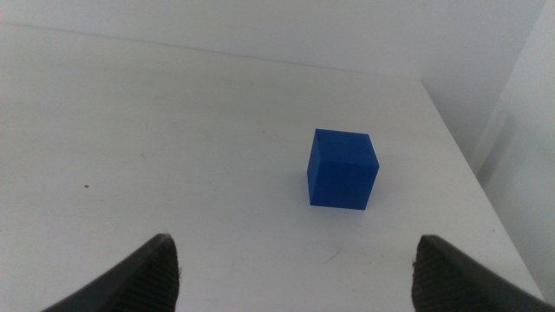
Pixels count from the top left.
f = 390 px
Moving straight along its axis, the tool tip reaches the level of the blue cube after 8 inches.
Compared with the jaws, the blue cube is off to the right.
